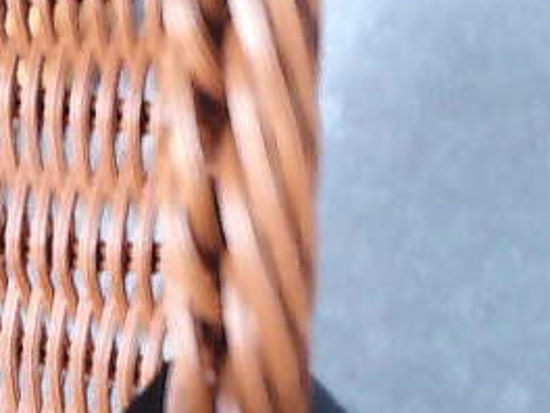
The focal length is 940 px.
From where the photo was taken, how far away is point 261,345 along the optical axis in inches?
3.39

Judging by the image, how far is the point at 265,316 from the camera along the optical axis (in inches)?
3.36

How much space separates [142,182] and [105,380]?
0.121 feet

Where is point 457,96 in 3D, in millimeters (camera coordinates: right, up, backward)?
(90, 54, -463)

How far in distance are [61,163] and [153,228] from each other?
0.95 inches

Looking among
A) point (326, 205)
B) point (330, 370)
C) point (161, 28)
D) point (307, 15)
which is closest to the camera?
point (307, 15)

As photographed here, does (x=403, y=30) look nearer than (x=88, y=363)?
No

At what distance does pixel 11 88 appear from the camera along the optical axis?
0.179 metres

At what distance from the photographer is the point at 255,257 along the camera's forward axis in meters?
0.085

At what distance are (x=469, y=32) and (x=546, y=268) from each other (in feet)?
0.429

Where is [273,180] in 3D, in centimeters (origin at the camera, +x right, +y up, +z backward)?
(0.0, 0.2, -8.4)

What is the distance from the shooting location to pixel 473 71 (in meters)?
0.468

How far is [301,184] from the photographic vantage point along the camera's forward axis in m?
0.085

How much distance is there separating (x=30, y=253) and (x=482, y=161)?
30.6 cm

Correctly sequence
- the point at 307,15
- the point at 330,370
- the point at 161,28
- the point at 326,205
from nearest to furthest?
the point at 307,15, the point at 161,28, the point at 330,370, the point at 326,205

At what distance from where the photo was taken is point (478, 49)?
0.473 metres

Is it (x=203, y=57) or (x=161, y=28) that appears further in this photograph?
(x=161, y=28)

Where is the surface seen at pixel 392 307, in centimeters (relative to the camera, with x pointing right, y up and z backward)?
(5.3, -4.5, -42.3)

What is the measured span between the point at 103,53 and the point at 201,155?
8.9 centimetres

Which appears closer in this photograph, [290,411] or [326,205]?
[290,411]

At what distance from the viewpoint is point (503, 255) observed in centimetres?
42.5

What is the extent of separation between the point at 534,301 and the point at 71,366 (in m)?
0.285

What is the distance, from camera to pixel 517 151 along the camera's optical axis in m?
0.445
